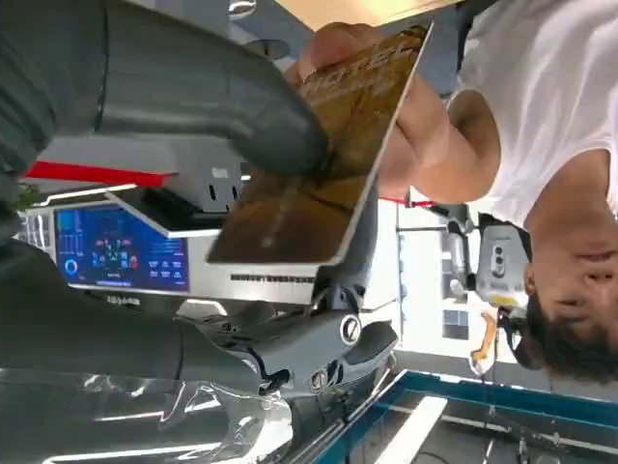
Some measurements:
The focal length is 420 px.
How far off is point (273, 44) from whoever took this picture?
A. 1.4 meters
B. 2.3 meters
C. 0.9 meters
Answer: B
How much distance separates the camera from point (502, 246)?
A. 1.7 meters
B. 0.8 meters
C. 7.5 meters
D. 3.6 meters
Answer: A
Point (499, 258) — depth?
A. 0.6 meters
B. 1.0 meters
C. 1.7 meters
D. 2.9 meters
Answer: C
Distance from point (502, 246) to point (273, 44)?
A. 1.6 meters
B. 1.1 meters
C. 0.7 meters
Answer: A
